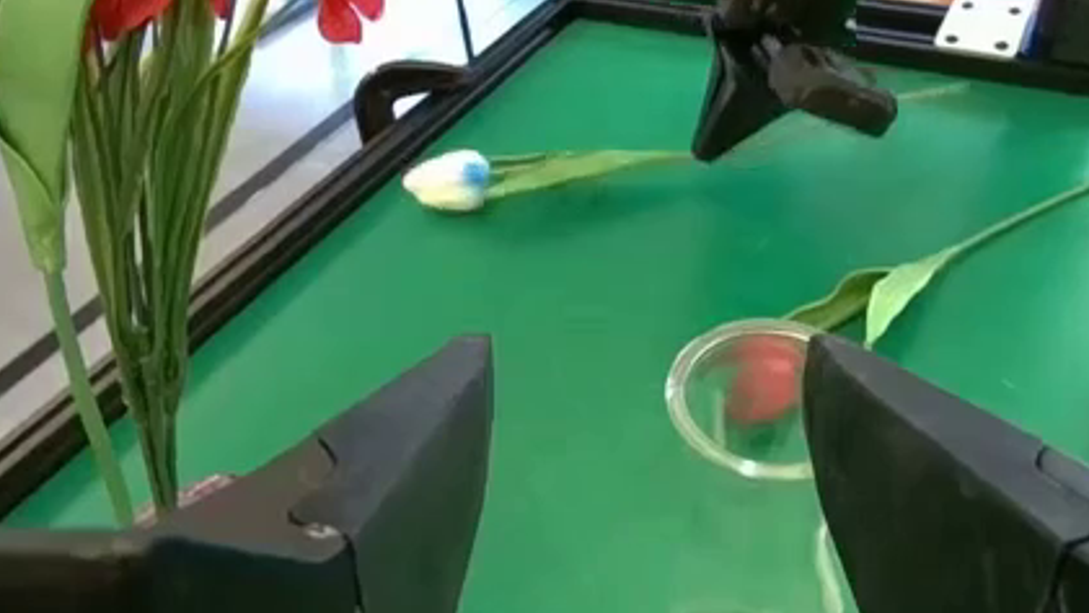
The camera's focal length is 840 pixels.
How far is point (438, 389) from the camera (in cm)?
8.9
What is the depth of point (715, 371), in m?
0.200
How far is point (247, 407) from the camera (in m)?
0.401
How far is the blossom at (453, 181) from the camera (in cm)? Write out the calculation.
True span ≈ 5.2 cm
Opposite edges: (404, 181), (490, 181)
Apparent span = 490 − 404 = 86 px
Depth = focal length × true span ÷ apparent span = 840 × 5.2 ÷ 86 = 50.8 cm
